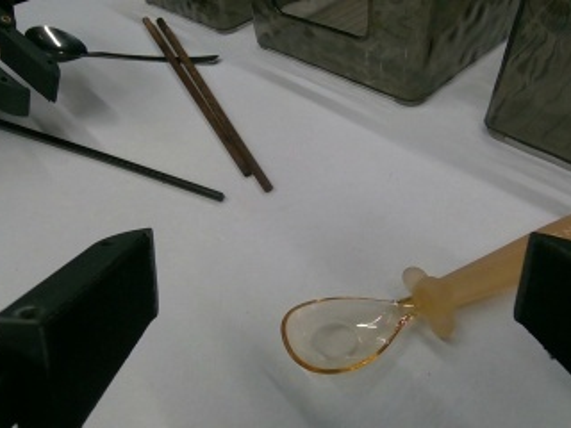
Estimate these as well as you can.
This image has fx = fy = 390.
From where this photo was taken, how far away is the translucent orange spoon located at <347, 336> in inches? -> 5.4
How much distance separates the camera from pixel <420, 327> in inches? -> 5.4
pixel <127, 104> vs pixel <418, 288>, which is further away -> pixel <127, 104>
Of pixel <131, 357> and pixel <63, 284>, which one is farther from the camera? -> pixel <131, 357>
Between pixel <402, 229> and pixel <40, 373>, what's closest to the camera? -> pixel <40, 373>
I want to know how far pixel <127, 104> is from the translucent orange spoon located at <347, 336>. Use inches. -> 8.8
